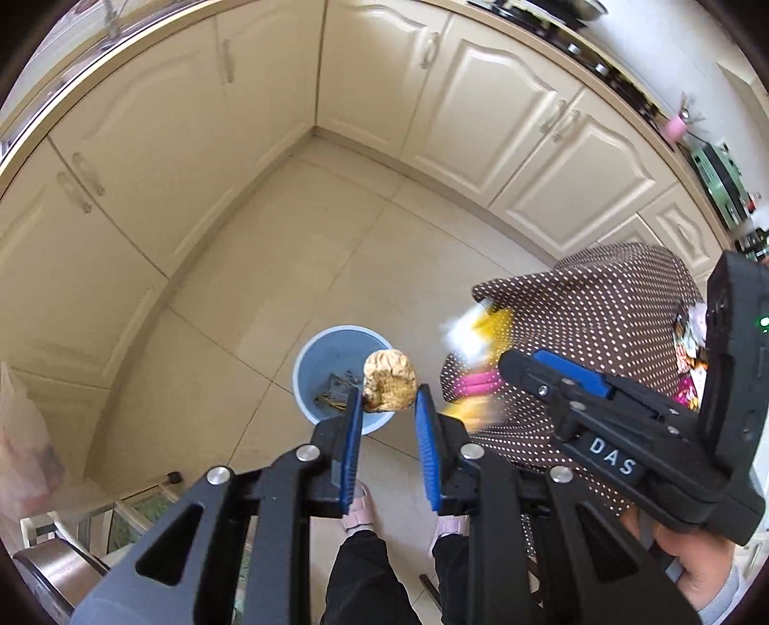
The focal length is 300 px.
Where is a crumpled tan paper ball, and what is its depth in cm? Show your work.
Location: (390, 387)
Edges: (388, 349), (391, 411)
Size in the image = sqrt((391 - 388)**2 + (411 - 349)**2) = 62 px
True size ~ 2.5 cm
Depth = focal length * true size / size in the image = 300 * 2.5 / 62 = 12.1 cm
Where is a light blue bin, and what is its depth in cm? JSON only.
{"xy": [337, 366], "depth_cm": 78.3}
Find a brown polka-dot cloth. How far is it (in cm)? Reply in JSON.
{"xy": [601, 327], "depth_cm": 29.7}
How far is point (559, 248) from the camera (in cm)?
100.3
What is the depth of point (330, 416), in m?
0.757
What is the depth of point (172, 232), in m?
0.646
